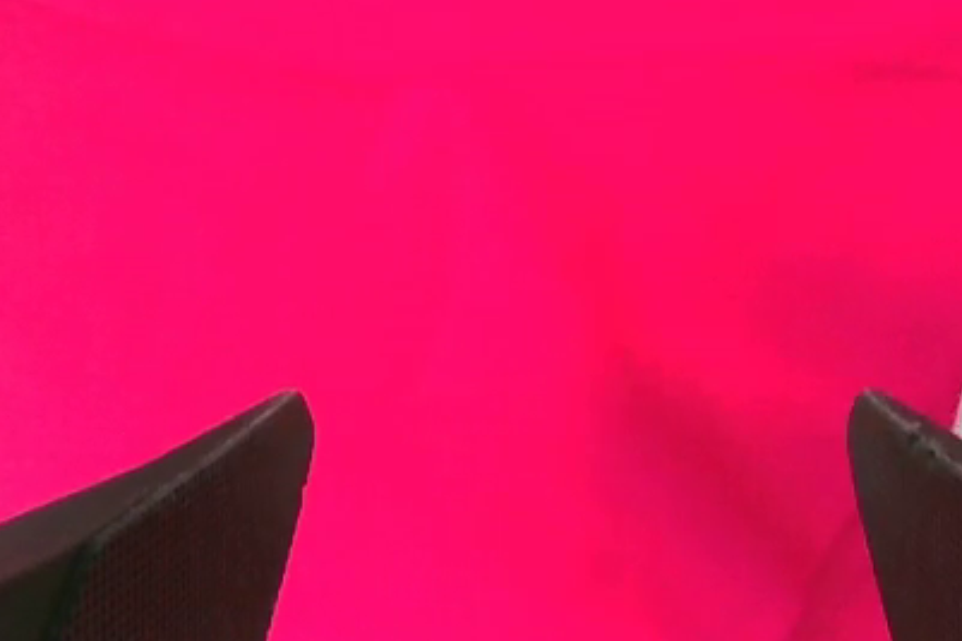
How deep is the red cloth at pixel (576, 138) relative to the fingertips, in the gripper's pointing direction? I need it in centimeters.
=> 13.6
Can you confirm the jaws are lined up with the red cloth at pixel (576, 138) to within 2.4 cm?
=> nope
